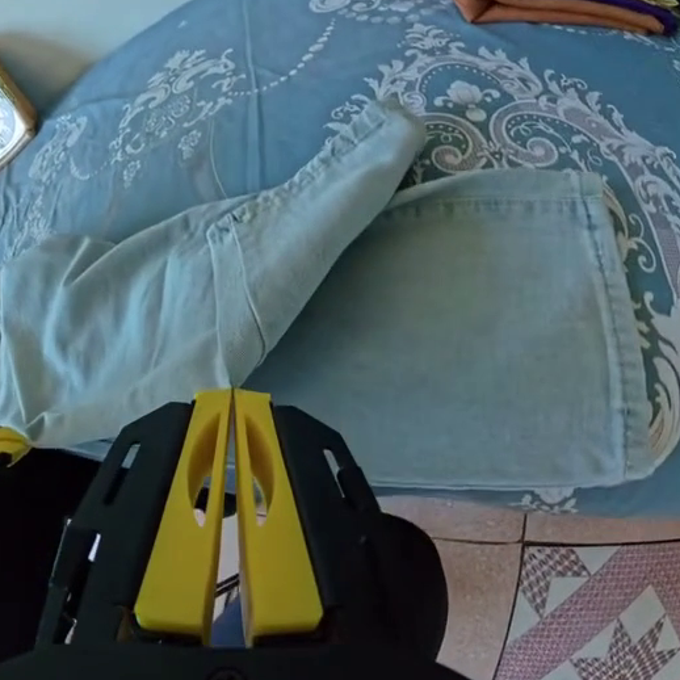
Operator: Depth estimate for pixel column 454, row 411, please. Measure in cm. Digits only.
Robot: 37.5
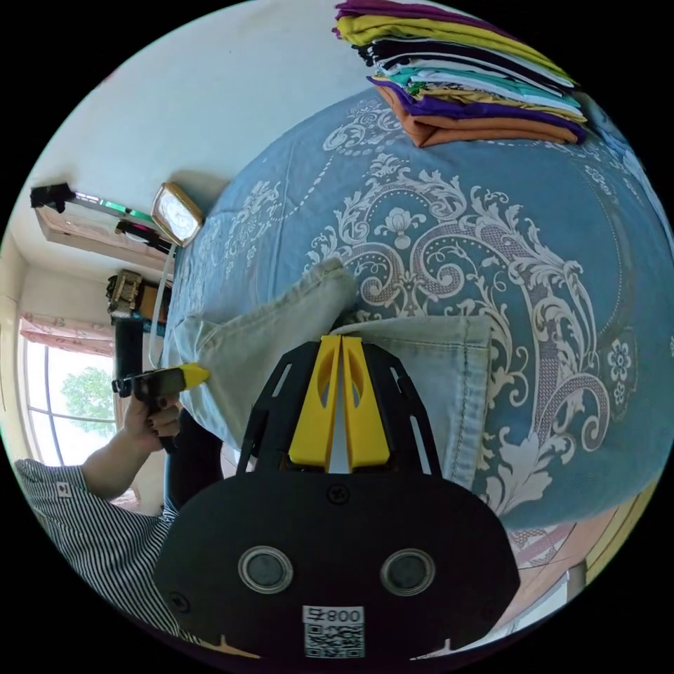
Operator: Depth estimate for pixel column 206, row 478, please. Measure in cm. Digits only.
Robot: 61.9
